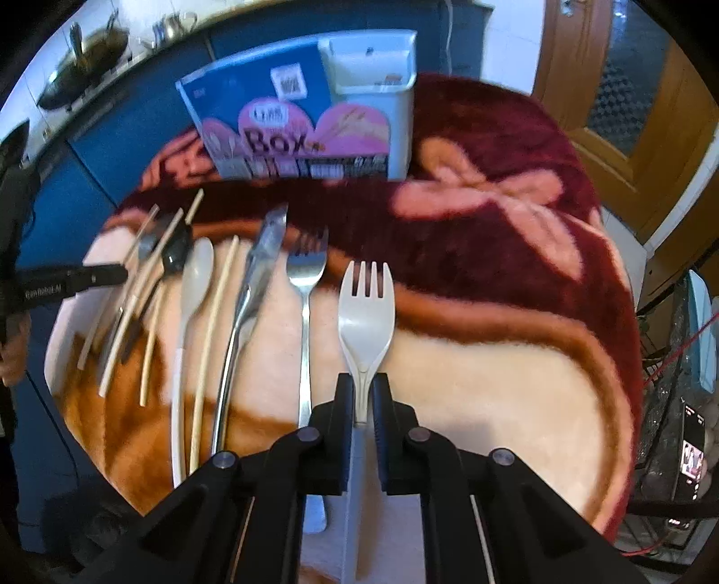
Q: Pixel 199,114: less than 100 millimetres from camera?
A: no
Q: I'd like the distance from the camera to pixel 162,388. Use millimetres. No need to be exact.
A: 139
Q: Please tell me the depth of pixel 359,489 as seen from the camera. Use millimetres. No need to be exact.
A: 108
Q: How much larger is the depth of pixel 151,246 than that of pixel 224,95? Use millimetres. No need to be exact.
A: 58
Q: Measure pixel 359,489 to pixel 448,267, straight line. Use millimetres. No need to be exact.
A: 127
Q: In this image, is pixel 542,331 over 93 millimetres away from the camera?
A: yes
Q: 370 millimetres: is pixel 448,267 farther than that from the camera?
A: no
